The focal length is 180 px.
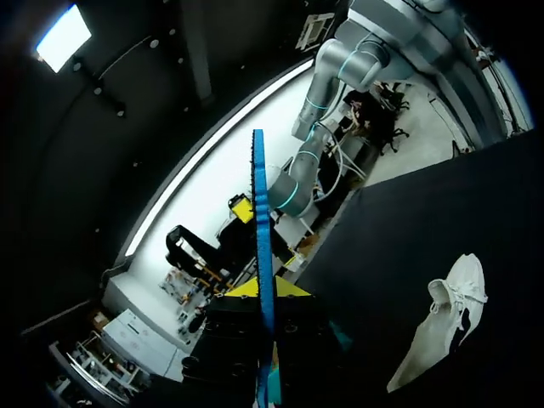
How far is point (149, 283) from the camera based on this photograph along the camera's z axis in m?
2.794

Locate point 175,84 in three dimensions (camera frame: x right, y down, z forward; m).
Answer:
(-1.437, -1.879, 1.959)

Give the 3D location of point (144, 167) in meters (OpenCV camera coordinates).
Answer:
(-2.266, -0.745, 2.587)

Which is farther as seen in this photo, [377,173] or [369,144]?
[369,144]

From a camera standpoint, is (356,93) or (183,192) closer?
(356,93)

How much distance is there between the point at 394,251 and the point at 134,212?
137.58 inches

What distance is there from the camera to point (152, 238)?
289.9 cm

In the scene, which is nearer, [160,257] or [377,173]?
[377,173]

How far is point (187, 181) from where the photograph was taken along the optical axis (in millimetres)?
3074

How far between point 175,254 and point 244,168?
6.403ft

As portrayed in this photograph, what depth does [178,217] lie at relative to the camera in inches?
118.12

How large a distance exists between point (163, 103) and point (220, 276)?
275.6cm

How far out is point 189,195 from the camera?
10.038 ft

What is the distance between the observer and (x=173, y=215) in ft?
9.811

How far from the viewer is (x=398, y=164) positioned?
2.081 meters

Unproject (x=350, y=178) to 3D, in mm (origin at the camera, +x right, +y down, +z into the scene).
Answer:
(1698, -625, 3502)

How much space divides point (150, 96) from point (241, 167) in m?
2.069

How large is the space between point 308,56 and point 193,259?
524.0cm

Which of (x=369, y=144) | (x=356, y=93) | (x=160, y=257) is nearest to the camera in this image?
(x=356, y=93)

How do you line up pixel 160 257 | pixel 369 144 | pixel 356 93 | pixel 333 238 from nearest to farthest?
pixel 333 238
pixel 356 93
pixel 160 257
pixel 369 144

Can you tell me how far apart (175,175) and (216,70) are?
80.89 inches

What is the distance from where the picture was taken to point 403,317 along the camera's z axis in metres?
0.262

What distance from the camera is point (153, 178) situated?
2.641 meters
